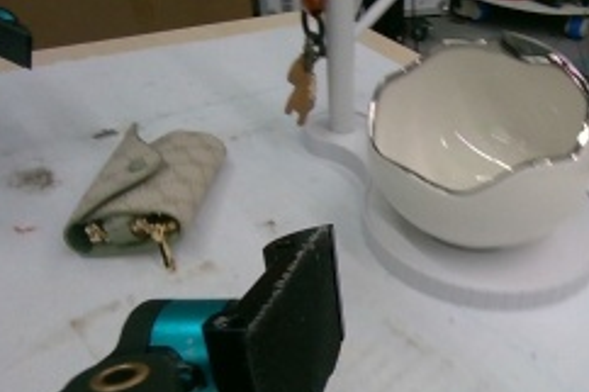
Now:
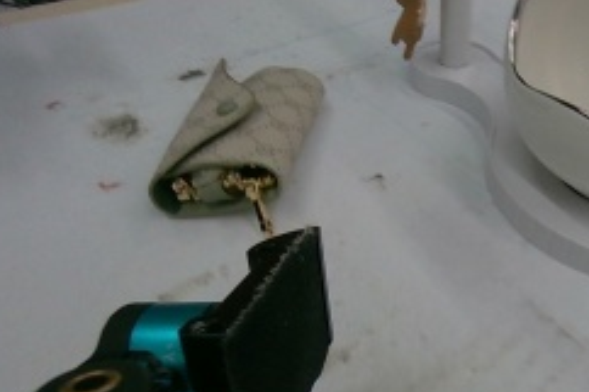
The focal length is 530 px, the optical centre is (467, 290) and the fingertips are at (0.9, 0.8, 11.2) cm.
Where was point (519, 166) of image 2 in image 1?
[385, 215]
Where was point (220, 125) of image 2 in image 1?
[130, 180]
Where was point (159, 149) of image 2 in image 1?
[73, 199]
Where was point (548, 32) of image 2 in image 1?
[409, 110]
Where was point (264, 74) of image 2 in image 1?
[171, 137]
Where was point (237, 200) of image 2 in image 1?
[143, 242]
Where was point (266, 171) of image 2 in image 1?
[170, 218]
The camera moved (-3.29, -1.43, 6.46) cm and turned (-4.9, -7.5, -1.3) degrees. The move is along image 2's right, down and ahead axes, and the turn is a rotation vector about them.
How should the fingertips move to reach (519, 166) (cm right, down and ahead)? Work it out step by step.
In image 1: (385, 215)
Lens distortion: small
Corrected for the turn = (385, 215) rotated by (4.9, 7.5, 1.3) degrees = (457, 168)
Parallax in x = 457 - 519 = -62 px
Pixels from centre = 457 - 467 = -10 px
Depth = (focal length * move right - pixels from centre * move ahead) / parallax = (530 * (-3.29) - (-10) * 6.46) / (-62) = (-1743.7 - (-64.6)) / (-62) = -1679.1 / (-62) = 27.1 cm
Right of the camera = (x - centre x) * depth / focal length = (519 - 467) * 27.1 / 530 = 2.7 cm
Down from the camera = (y - centre y) * depth / focal length = (166 - 290) * 27.1 / 530 = -6.3 cm
From the fingertips = (right, down, depth) - fingertips = (2.7, -6.3, 27.1) - (0.9, 0.8, 11.2) = (1.8, -7.1, 15.9) cm
Would the fingertips close on that exact spot? no
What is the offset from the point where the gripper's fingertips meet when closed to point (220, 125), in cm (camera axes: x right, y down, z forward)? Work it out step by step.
In image 1: (130, 180)
Lens distortion: small
Corrected for the turn = (130, 180) rotated by (4.9, 7.5, 1.3) degrees = (217, 135)
Parallax in y = 135 - 125 = 10 px
Pixels from centre = 135 - 290 = -155 px
Depth = (focal length * move down - pixels from centre * move ahead) / parallax = (530 * (-1.43) - (-155) * 6.46) / 10 = (-757.9 - (-1001.3)) / 10 = 243.4 / 10 = 24.3 cm
Right of the camera = (x - centre x) * depth / focal length = (220 - 467) * 24.3 / 530 = -11.3 cm
Down from the camera = (y - centre y) * depth / focal length = (125 - 290) * 24.3 / 530 = -7.6 cm
From the fingertips = (right, down, depth) - fingertips = (-11.3, -7.6, 24.3) - (0.9, 0.8, 11.2) = (-12.2, -8.4, 13.1) cm
Would the fingertips close on that exact spot? no
